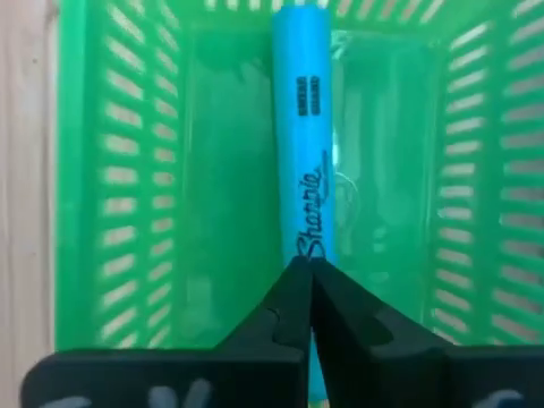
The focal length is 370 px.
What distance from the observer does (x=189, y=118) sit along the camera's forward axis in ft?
0.410

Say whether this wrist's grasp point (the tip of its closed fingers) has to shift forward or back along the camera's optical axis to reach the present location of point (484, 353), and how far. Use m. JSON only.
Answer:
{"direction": "back", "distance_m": 0.073}

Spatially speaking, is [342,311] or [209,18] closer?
[342,311]

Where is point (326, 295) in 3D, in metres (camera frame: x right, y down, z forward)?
(0.012, 0.020, 0.081)

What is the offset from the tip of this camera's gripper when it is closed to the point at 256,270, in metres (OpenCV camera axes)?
(-0.016, 0.004, 0.020)

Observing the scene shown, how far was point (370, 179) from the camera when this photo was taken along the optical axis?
5.09 inches

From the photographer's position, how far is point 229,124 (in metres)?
0.126

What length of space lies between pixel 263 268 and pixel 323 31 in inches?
3.03

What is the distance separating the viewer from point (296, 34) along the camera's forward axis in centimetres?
9.8

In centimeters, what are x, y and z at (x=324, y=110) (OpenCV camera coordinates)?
(1.5, -2.7, 10.5)

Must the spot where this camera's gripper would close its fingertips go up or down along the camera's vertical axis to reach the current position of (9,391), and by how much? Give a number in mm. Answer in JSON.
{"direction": "down", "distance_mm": 47}

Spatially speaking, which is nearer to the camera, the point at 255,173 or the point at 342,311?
the point at 342,311

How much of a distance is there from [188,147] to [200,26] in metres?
0.041

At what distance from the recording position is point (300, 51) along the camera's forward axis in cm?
10.0

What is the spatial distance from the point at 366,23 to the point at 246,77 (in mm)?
45

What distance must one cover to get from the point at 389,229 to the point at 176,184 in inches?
2.99

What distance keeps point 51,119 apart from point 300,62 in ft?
0.282

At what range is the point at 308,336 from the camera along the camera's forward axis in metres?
0.065

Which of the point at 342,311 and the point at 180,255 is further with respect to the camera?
the point at 180,255

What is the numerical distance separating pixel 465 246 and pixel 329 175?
6.0 centimetres

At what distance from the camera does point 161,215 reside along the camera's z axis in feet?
0.413

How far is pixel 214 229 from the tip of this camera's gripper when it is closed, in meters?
0.037

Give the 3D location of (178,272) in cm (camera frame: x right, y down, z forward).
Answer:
(-3.2, 2.4, 12.7)

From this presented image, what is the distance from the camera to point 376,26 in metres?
0.125

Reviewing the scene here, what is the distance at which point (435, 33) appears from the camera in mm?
126
